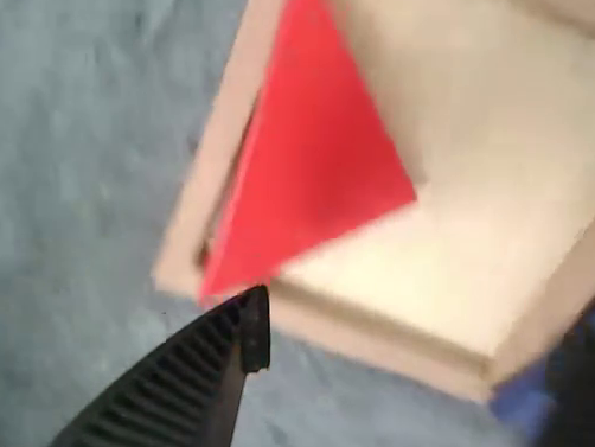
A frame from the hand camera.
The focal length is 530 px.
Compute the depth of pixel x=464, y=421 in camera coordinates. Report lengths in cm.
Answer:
about 18.9 centimetres
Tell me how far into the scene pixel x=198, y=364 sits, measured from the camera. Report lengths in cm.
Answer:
about 10.0 centimetres
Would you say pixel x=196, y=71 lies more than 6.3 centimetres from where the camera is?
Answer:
yep
